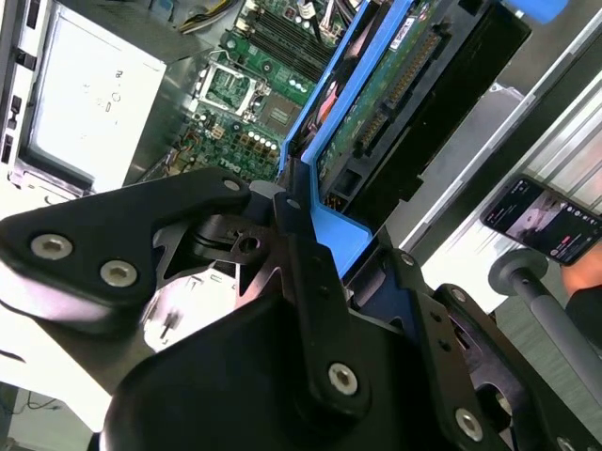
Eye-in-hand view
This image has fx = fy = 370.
How do the point at (x=538, y=429) and the point at (x=555, y=192) compare, which is closer to the camera?
That would be the point at (x=538, y=429).

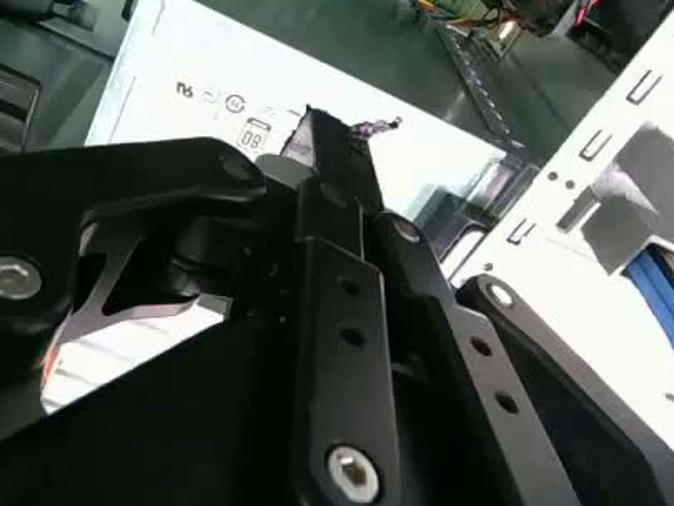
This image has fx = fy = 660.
How do the point at (x=601, y=218) and the point at (x=656, y=390) compare, which is closer to the camera?
That would be the point at (x=601, y=218).

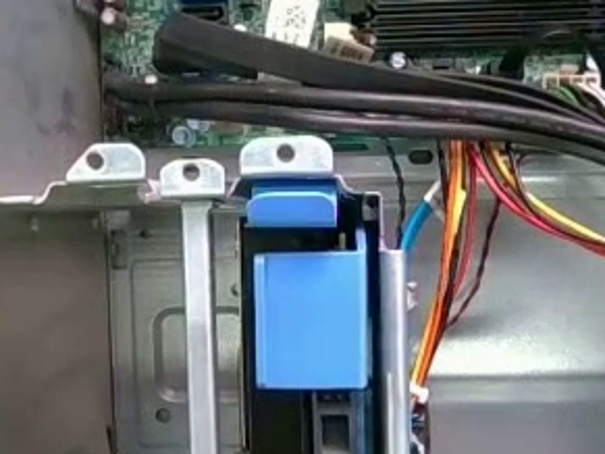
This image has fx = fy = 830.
How do the point at (x=113, y=32) and the point at (x=254, y=42) compare, which is closer to the camera?
That would be the point at (x=254, y=42).

